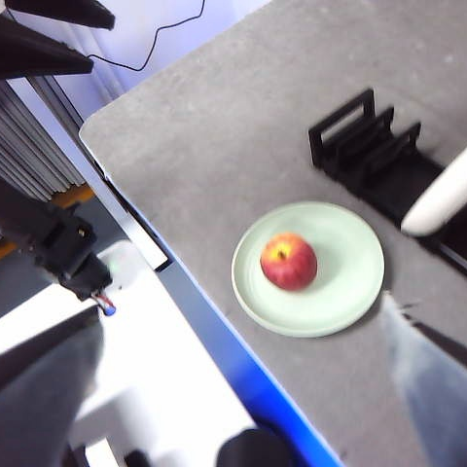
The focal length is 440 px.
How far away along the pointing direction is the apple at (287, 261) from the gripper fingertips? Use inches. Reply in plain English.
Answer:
Along where the gripper points, the separation between its tips and the apple at (287, 261) is 14.8 inches.
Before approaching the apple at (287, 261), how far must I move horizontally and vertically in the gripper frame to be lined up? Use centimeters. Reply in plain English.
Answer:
To line the gripper up with the apple at (287, 261) in its own frame, it should move 5.2 centimeters right and 15.7 centimeters down.
